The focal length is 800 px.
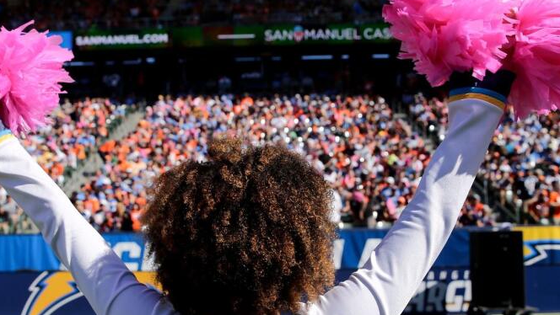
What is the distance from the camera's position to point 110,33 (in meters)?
26.6

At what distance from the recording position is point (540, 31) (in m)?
1.76

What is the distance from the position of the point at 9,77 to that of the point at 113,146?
21.0m

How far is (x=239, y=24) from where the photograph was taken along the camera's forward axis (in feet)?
88.1

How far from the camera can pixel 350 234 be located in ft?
49.5

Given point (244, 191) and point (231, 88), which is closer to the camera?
point (244, 191)

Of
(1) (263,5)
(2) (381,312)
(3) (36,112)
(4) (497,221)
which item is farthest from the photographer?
(1) (263,5)

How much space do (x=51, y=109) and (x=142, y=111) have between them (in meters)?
23.7

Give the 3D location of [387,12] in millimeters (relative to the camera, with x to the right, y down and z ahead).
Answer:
(247, -335, 1891)

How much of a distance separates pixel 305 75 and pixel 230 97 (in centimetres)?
310

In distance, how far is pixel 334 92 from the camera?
2630 cm

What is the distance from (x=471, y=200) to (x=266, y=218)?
17150 mm

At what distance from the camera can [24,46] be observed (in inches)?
80.3

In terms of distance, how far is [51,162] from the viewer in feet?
71.4

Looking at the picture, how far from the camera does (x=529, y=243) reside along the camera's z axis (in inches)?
598

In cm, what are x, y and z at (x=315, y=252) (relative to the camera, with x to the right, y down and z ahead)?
(8, 20, 172)

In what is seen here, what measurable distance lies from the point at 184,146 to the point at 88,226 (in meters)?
20.7

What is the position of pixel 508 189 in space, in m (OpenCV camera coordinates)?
(5.31, 0.77, 18.96)

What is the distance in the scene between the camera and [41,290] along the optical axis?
14857 millimetres

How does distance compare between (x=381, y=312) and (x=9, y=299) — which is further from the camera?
(x=9, y=299)

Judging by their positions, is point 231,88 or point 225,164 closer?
point 225,164

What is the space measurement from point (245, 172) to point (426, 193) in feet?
1.29

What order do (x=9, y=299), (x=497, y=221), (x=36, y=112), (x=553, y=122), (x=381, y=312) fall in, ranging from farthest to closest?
(x=553, y=122), (x=497, y=221), (x=9, y=299), (x=36, y=112), (x=381, y=312)
